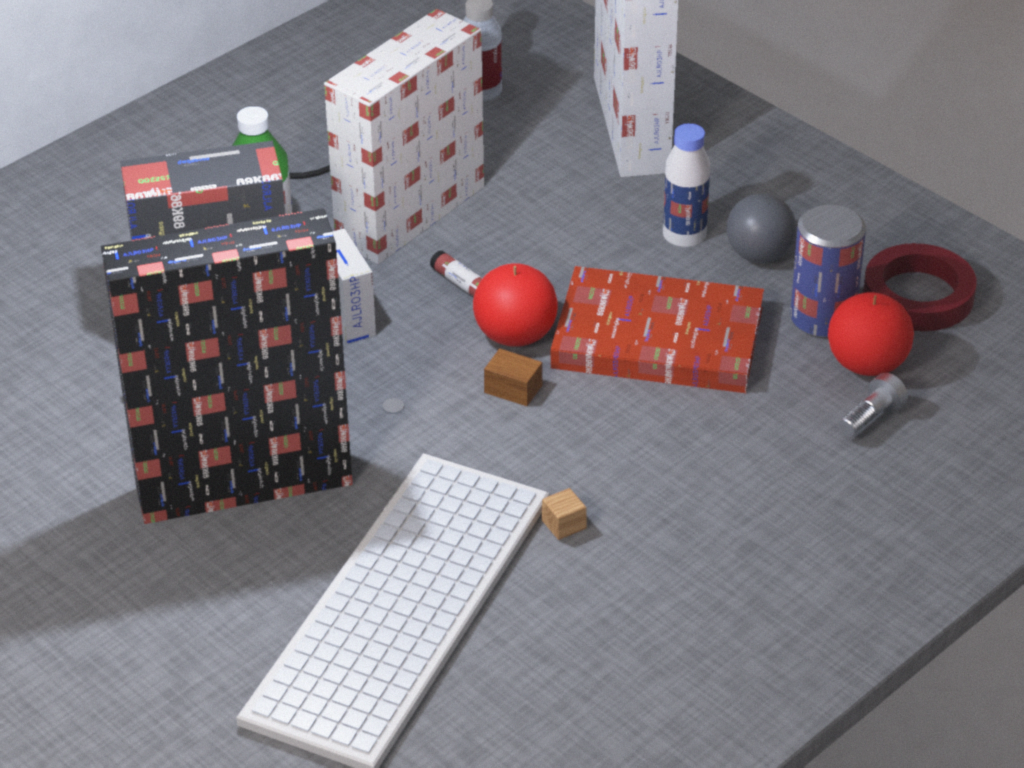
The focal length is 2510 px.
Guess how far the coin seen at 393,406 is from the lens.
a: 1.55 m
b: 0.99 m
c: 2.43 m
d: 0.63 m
c
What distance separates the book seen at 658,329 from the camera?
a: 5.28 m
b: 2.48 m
b
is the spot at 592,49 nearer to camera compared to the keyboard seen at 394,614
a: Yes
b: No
b
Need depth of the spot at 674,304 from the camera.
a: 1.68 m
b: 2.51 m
b
